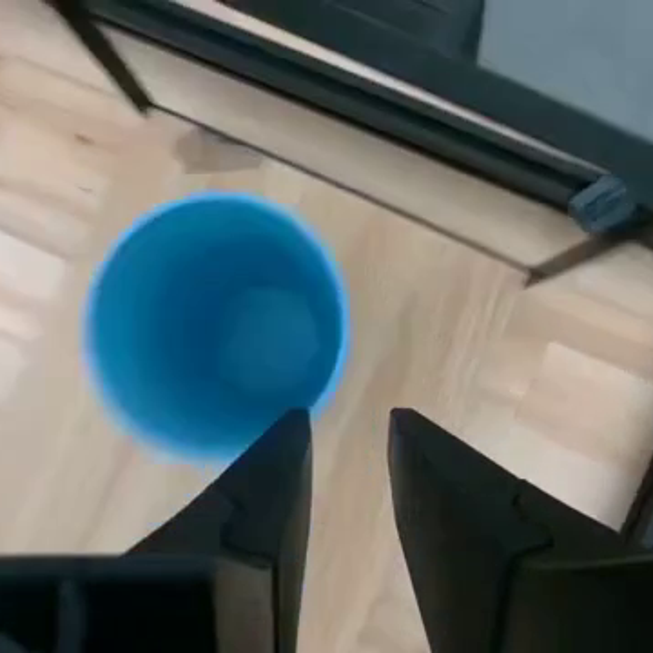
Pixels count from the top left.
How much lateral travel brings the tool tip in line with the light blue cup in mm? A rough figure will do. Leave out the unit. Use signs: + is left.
51
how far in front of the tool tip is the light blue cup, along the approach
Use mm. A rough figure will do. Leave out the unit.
159
